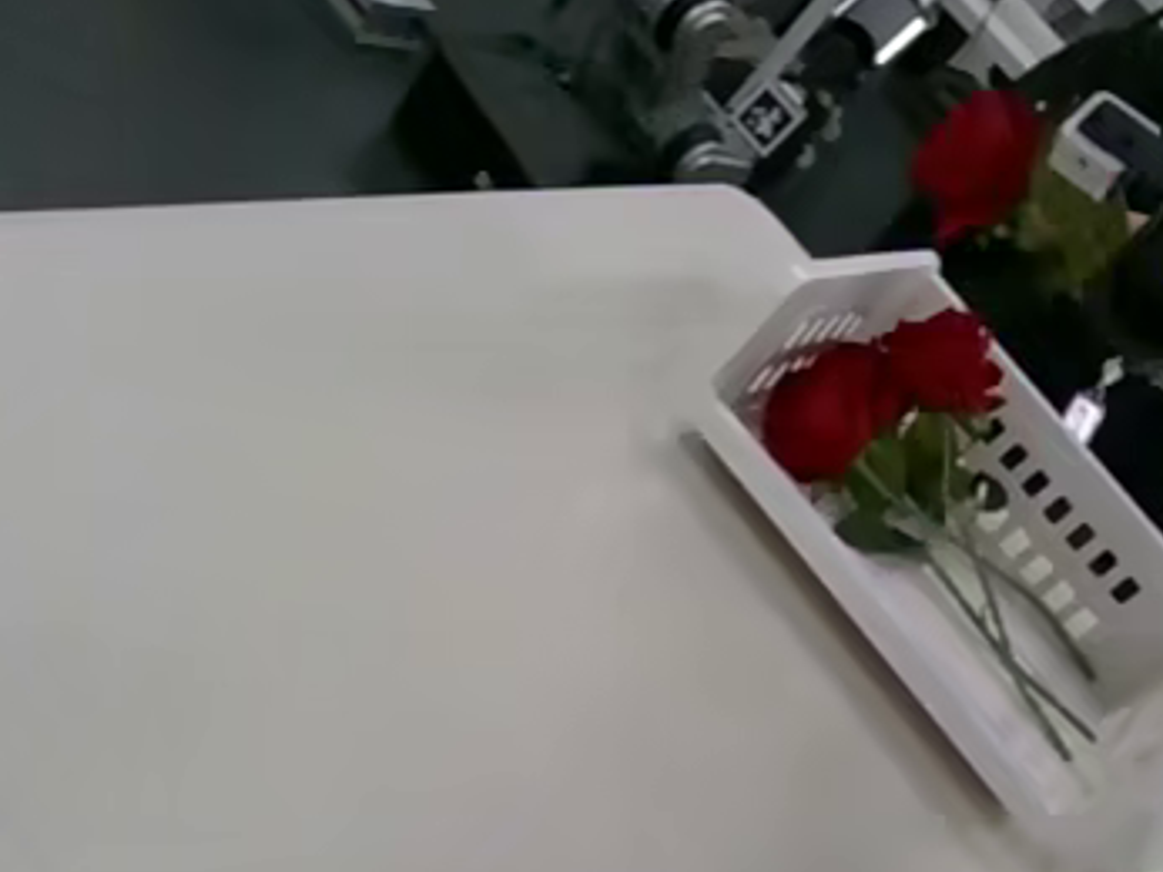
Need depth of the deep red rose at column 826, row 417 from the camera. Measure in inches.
About 32.2 inches.
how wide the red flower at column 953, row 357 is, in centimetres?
About 6.7 centimetres.
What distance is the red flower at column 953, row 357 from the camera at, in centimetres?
About 84.2 centimetres.
